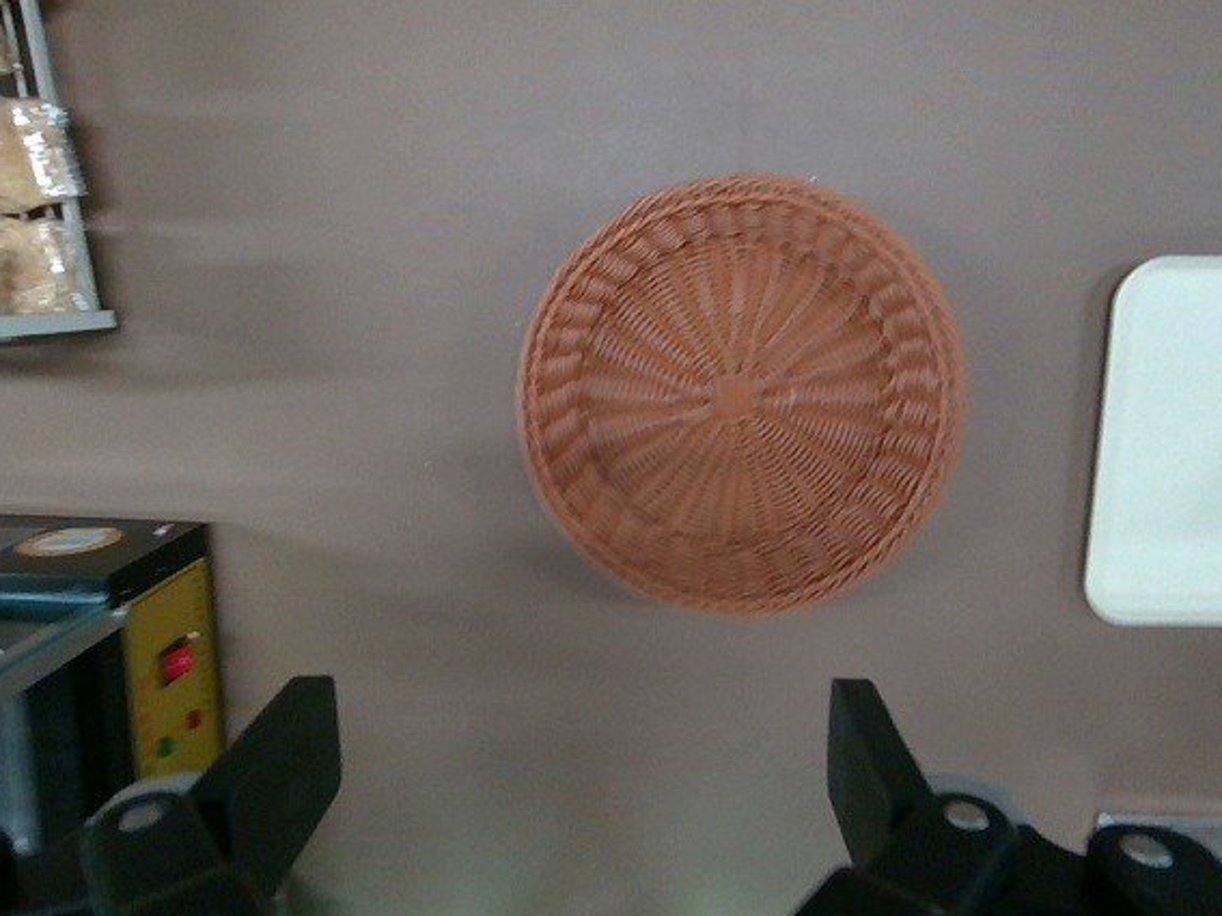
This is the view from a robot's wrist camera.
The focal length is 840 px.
<question>Let's figure out how wide the basket is.
[1] 29.1cm
[2] 62.0cm</question>
<answer>[1]</answer>
<question>How far does the camera sit from the basket?
[1] 58.7cm
[2] 221.4cm
[3] 114.0cm</question>
<answer>[1]</answer>
